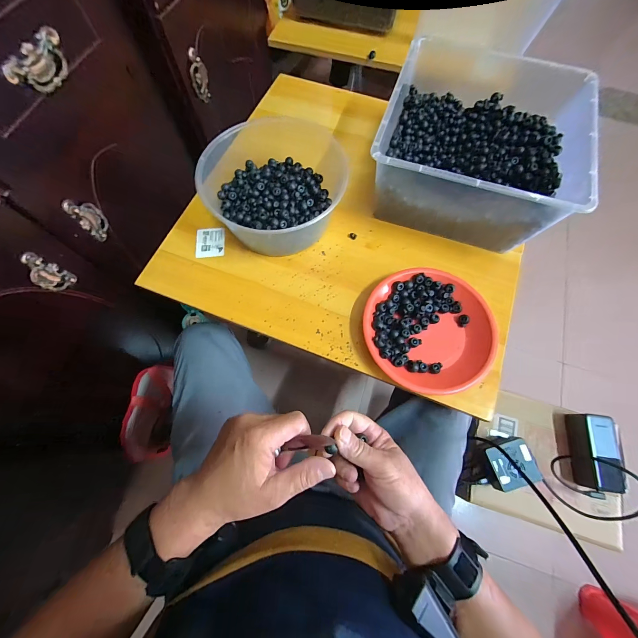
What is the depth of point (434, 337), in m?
0.433
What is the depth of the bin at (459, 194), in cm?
49.5
